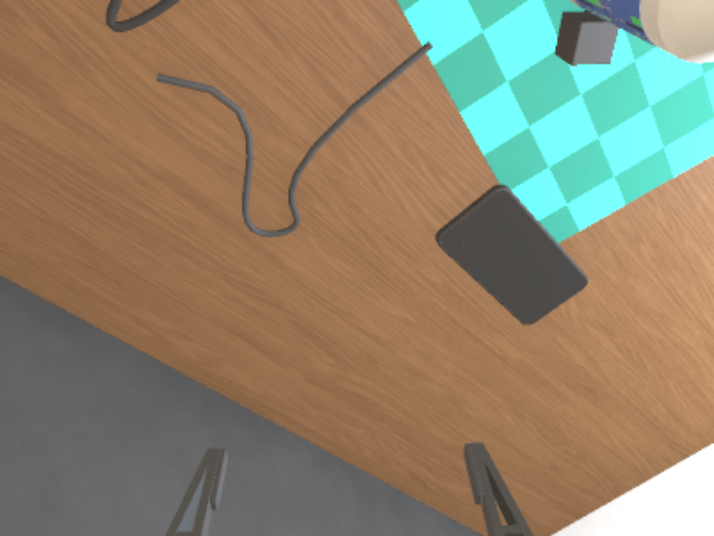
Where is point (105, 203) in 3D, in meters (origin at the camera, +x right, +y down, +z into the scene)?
(-0.177, -0.045, 0.418)

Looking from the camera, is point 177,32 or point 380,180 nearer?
point 177,32

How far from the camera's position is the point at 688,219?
0.513 metres

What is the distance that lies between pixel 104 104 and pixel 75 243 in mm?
111

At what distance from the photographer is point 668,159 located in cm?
47.0

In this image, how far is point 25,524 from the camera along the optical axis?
34.1cm

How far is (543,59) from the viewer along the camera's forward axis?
405 millimetres

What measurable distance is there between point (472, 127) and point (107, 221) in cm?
26.9

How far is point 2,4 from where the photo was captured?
33.5cm

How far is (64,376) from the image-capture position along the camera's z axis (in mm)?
429

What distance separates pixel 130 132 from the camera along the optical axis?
39.1cm

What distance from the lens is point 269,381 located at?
548 millimetres

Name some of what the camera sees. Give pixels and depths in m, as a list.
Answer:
- phone (511, 255): 0.491 m
- cube (584, 40): 0.374 m

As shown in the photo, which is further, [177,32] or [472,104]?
[472,104]

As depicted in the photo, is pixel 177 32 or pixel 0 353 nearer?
pixel 177 32

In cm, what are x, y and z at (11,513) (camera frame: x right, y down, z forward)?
(-19.7, 14.0, 33.9)

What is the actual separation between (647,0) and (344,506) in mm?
492

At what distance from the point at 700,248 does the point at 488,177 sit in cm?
22.3
